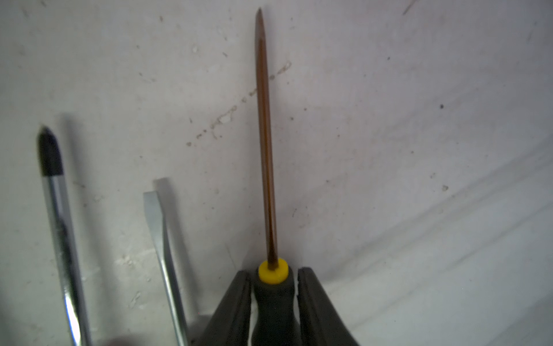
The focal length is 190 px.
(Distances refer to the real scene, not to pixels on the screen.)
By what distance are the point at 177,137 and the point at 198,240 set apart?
1.73 inches

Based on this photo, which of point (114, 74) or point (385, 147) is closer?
point (114, 74)

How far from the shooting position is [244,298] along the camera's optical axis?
0.079 meters

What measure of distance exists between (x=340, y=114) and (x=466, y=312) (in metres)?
0.151

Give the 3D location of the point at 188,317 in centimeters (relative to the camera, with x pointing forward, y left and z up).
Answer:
(9.6, 4.2, -6.8)

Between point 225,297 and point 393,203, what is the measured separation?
91mm

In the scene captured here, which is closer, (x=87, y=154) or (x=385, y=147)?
(x=87, y=154)

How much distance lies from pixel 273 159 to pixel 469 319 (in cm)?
16.8

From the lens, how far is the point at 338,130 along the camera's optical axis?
0.090 m

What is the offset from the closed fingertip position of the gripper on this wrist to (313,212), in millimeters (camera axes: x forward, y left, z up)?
(1, -19, 31)

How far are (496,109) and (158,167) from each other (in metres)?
0.169

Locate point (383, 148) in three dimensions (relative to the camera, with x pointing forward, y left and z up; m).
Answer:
(0.095, -0.054, 0.010)

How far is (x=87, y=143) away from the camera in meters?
0.074

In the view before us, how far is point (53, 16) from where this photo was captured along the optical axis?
6.6cm

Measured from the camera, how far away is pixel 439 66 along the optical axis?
3.63 inches

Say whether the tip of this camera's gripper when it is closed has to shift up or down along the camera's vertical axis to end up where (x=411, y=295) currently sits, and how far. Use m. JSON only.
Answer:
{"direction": "down", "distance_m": 0.020}

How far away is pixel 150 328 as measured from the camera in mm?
93

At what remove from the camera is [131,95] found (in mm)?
74

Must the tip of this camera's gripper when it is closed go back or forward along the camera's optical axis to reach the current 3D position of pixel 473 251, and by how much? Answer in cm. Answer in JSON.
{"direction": "forward", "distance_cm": 2.2}

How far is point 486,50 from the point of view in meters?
0.095

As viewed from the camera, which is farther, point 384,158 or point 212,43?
point 384,158

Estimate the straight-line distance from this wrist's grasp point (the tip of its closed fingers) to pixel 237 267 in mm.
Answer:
19

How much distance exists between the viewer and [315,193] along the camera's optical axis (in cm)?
9.4

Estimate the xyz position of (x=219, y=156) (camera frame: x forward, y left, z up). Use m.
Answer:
(0.084, 0.023, 0.005)

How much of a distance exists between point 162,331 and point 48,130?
0.306ft
